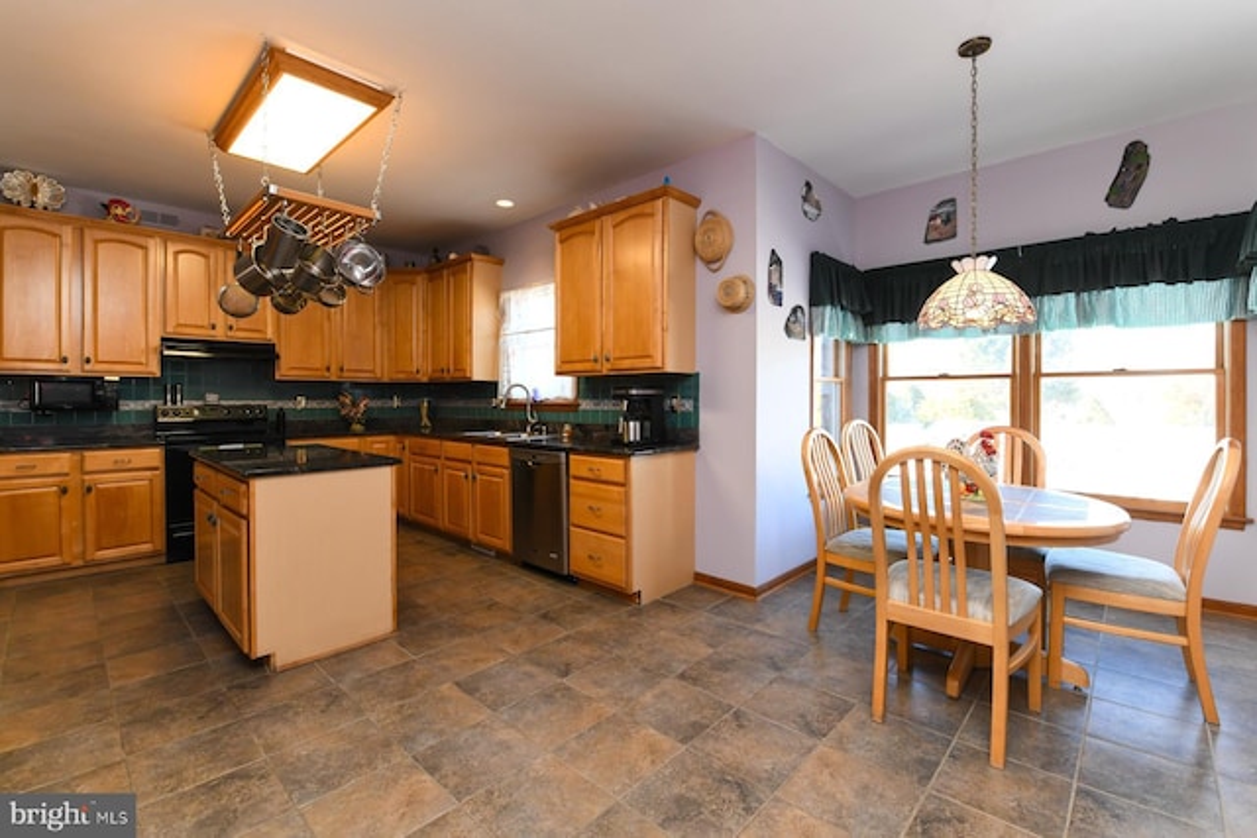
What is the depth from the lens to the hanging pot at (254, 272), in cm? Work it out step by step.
Edges: (237, 253), (271, 295)
Physical span across the view ≈ 24.3 cm
Span in pixels = √((271 - 237)² + (295 - 253)²) = 54 px
Focal length ≈ 570 px
Depth = focal length · physical span / span in pixels = 570 · 24.3 / 54 = 256.5 cm
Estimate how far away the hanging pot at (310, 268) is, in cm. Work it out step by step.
Edges: (327, 249), (305, 295)
Physical span across the view ≈ 22.0 cm
Span in pixels = √((327 - 305)² + (295 - 249)²) = 51 px
Depth = focal length · physical span / span in pixels = 570 · 22.0 / 51 = 245.9 cm
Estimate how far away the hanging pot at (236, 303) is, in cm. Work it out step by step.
Edges: (217, 301), (260, 301)
Physical span across the view ≈ 23.1 cm
Span in pixels = 260 - 217 = 43 px
Depth = focal length · physical span / span in pixels = 570 · 23.1 / 43 = 306.2 cm
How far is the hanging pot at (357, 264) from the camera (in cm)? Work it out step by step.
Edges: (335, 264), (386, 264)
Physical span across the view ≈ 23.3 cm
Span in pixels = 386 - 335 = 51 px
Depth = focal length · physical span / span in pixels = 570 · 23.3 / 51 = 260.4 cm
